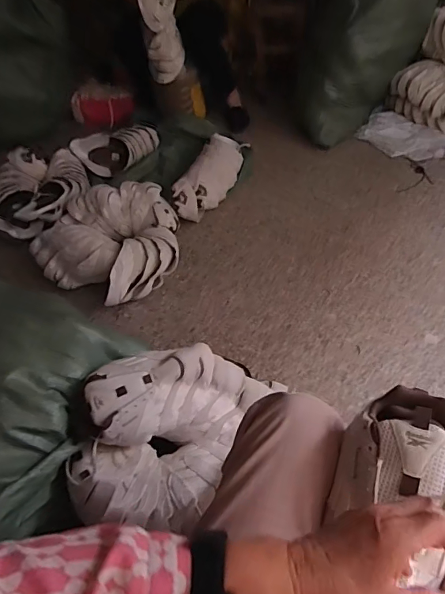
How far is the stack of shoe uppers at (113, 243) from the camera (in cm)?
126.2
